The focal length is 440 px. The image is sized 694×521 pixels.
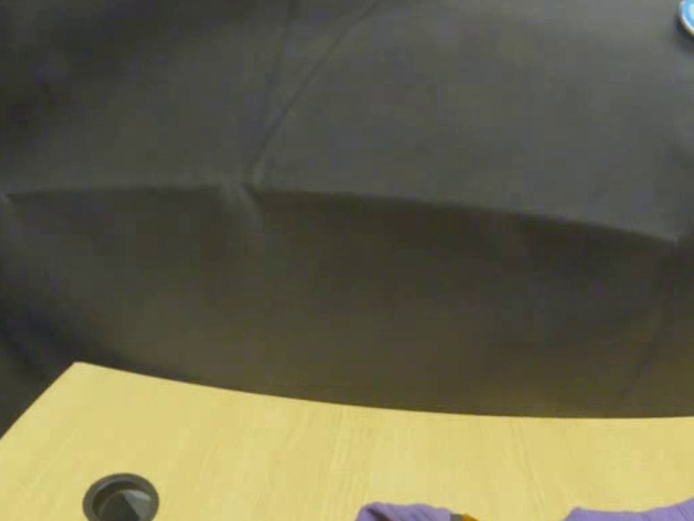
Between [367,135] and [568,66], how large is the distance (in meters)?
0.15

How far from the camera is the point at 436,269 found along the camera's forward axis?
1.006 feet

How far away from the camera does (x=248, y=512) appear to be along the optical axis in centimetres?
21.2

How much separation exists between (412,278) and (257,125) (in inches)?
6.70

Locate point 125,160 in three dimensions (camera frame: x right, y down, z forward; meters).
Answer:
(-0.184, -0.097, 0.313)

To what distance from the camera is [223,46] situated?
273 mm

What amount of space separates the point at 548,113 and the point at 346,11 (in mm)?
161

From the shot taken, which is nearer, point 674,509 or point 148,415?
point 674,509

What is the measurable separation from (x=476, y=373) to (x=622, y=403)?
14.7cm

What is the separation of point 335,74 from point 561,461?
359 millimetres

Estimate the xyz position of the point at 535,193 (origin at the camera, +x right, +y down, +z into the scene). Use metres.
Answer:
(0.128, -0.057, 0.276)

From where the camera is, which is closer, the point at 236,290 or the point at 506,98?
the point at 506,98

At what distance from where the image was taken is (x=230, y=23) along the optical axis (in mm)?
265

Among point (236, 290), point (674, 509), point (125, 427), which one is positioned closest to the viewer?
point (674, 509)

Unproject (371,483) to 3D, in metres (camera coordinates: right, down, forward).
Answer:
(0.010, 0.161, 0.242)

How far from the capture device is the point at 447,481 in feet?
0.80

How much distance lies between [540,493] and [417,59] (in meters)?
0.34

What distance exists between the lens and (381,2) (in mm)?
246

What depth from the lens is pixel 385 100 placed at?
27.5cm

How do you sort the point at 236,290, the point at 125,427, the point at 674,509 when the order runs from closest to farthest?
the point at 674,509, the point at 125,427, the point at 236,290

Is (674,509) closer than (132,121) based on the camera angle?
Yes

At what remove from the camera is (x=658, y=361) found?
288mm

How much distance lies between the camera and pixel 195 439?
274 mm
